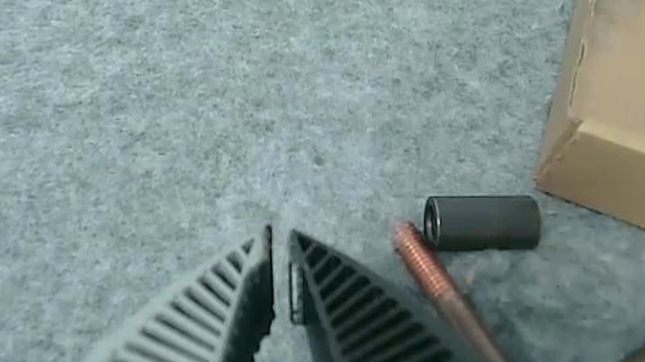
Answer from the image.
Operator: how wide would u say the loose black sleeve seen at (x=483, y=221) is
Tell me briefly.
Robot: Looks like 1.7 cm.
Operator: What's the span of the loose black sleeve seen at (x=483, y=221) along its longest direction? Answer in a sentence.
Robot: I make the loose black sleeve seen at (x=483, y=221) about 3.6 cm.
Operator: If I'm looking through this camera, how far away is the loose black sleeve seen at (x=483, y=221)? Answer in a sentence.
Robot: The camera is 18.7 cm from the loose black sleeve seen at (x=483, y=221).
